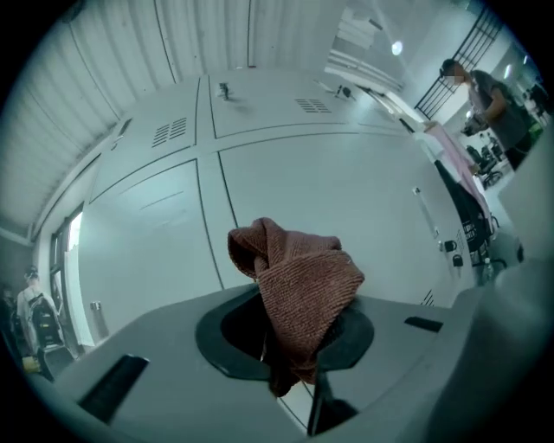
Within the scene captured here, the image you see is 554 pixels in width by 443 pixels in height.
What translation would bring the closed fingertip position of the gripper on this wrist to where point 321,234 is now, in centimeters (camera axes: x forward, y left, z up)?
(2.5, -3.8, 3.9)

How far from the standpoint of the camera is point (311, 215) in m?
0.141

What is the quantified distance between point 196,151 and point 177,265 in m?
0.148

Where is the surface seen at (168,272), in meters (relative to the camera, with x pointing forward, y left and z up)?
(0.105, 0.112, -0.053)

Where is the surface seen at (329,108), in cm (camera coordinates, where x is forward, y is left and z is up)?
(22.9, -11.4, 25.1)

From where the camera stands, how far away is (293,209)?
0.461 ft

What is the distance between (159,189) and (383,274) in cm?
29.9

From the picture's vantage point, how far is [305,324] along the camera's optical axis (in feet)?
0.227

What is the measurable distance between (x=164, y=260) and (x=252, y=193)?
120 millimetres

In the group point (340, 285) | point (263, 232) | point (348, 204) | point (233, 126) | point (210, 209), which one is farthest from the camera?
point (233, 126)

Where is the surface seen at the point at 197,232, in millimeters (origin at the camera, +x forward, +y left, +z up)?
(122, 83, -12)

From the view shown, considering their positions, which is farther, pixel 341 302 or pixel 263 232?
pixel 263 232

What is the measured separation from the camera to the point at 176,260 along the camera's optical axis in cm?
11.0

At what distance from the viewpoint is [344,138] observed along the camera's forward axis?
0.194 meters

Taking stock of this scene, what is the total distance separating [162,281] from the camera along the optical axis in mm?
101

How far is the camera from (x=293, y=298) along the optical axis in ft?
0.219

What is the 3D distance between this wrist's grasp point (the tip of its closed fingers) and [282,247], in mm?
37

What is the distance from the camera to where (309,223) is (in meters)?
0.137

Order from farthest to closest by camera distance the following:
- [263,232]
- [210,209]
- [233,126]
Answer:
[233,126] > [210,209] > [263,232]

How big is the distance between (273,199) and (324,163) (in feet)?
0.304

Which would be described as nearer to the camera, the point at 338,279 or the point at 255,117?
the point at 338,279

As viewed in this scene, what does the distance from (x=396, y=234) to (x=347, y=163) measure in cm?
12.6

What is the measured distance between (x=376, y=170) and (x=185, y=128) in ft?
1.078

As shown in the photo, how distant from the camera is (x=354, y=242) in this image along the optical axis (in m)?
0.136

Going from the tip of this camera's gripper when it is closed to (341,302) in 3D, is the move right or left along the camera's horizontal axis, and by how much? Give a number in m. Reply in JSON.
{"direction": "right", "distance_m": 0.029}

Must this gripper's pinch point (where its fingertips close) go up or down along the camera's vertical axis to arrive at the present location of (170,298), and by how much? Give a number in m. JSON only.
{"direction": "down", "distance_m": 0.026}

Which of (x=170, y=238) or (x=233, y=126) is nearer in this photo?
(x=170, y=238)
